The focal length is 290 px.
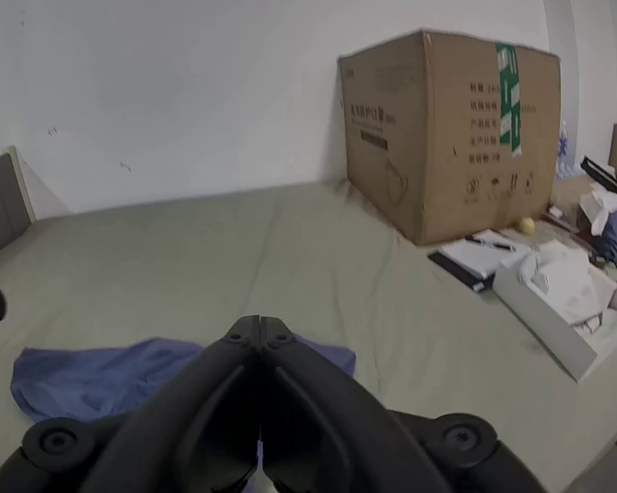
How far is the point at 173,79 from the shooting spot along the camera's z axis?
0.88 metres

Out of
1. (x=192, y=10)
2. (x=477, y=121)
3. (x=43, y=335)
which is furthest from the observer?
(x=192, y=10)

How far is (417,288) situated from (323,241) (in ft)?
0.90

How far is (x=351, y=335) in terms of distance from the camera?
1.551ft

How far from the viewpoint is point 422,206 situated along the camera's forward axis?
2.181 feet

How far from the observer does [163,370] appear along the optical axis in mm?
386

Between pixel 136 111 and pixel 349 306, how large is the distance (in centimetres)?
103.0

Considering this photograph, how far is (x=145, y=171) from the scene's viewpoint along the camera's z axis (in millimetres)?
1026

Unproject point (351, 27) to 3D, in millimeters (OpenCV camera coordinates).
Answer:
(207, -844, 932)

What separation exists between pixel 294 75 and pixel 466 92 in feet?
2.25

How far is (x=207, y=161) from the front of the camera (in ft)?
3.51

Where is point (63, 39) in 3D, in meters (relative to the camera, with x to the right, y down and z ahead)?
(-0.958, -0.804, 0.659)

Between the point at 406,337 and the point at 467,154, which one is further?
the point at 467,154

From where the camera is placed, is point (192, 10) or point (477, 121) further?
point (192, 10)

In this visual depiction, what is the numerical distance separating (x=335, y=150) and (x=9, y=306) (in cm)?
124.5

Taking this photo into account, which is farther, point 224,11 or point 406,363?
point 224,11

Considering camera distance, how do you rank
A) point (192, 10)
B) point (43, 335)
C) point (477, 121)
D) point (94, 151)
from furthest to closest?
point (94, 151) → point (192, 10) → point (477, 121) → point (43, 335)

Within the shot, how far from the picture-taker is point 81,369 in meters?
0.36

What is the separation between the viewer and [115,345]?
1.400 ft

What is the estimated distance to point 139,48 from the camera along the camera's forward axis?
0.79 m

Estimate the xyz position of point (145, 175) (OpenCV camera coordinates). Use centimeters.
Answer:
(-66.3, -27.7, 103.5)

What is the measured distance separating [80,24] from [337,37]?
105.4 centimetres

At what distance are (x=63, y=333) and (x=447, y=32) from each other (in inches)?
39.80
